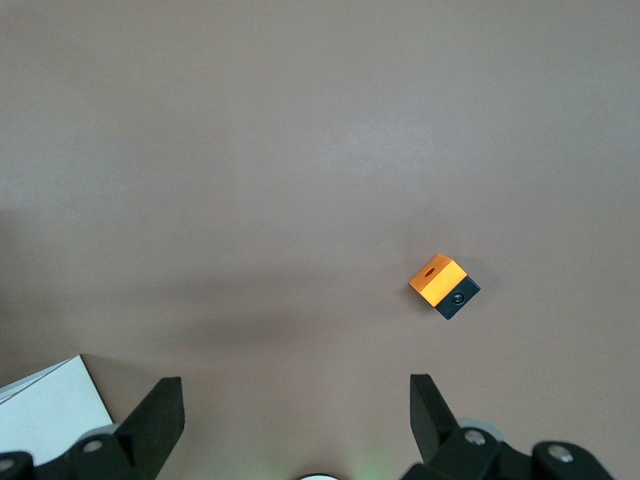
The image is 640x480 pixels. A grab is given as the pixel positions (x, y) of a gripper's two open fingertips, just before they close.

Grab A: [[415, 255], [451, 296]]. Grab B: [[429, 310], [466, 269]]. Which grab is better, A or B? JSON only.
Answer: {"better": "B", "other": "finger_hits_object"}

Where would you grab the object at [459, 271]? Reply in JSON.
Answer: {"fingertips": [[424, 304], [465, 268]]}

